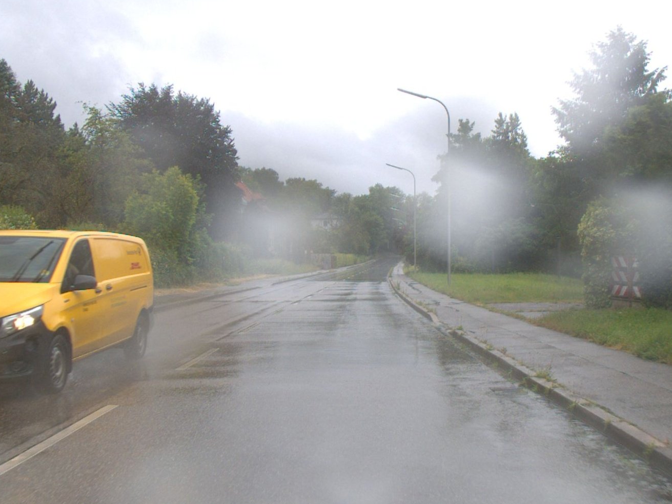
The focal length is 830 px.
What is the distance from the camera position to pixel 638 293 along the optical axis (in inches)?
819

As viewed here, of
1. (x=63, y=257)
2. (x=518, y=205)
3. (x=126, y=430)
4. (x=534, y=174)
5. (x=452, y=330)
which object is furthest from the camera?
(x=518, y=205)

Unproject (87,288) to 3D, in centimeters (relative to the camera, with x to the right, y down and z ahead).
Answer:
(-318, 45, 1073)

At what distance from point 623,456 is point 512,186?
69.6m

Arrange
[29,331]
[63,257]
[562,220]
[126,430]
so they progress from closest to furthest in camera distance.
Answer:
[126,430] → [29,331] → [63,257] → [562,220]

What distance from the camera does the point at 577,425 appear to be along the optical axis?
7.87 m

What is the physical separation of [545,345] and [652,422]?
244 inches

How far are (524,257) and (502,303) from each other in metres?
40.0

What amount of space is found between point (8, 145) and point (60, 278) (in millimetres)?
30186

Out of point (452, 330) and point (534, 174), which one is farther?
point (534, 174)

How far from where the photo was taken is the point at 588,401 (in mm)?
8364

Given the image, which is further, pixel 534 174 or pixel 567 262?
pixel 534 174

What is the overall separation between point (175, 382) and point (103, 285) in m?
1.55

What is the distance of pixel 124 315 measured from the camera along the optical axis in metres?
12.0

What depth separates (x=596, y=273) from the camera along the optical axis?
2240cm

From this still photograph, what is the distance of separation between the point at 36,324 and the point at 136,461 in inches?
155

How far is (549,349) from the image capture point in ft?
41.6

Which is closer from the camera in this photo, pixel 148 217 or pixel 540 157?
pixel 148 217

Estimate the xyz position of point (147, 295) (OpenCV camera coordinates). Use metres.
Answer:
(-2.98, 0.65, 13.19)

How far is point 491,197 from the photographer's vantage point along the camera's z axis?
7627 centimetres

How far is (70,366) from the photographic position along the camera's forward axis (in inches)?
395

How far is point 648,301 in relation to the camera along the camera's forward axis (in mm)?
19603

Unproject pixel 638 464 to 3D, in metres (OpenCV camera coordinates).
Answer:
(2.30, 1.54, 6.21)
